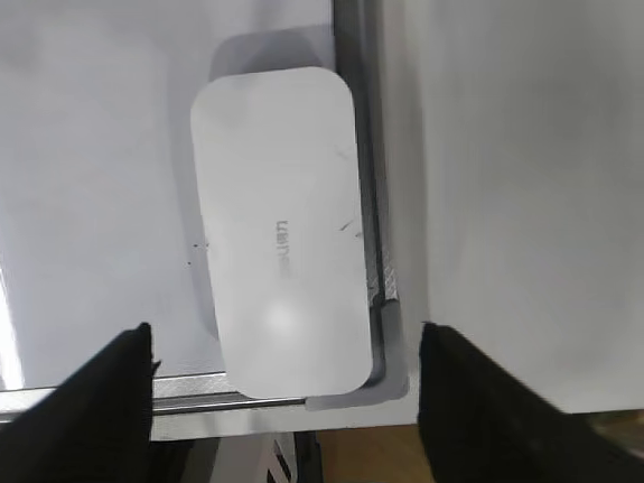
Prompt: Estimate depth: the eraser located at (280, 229). Use inches. Answer in a sentence.
Response: It's roughly 8.3 inches from the lens.

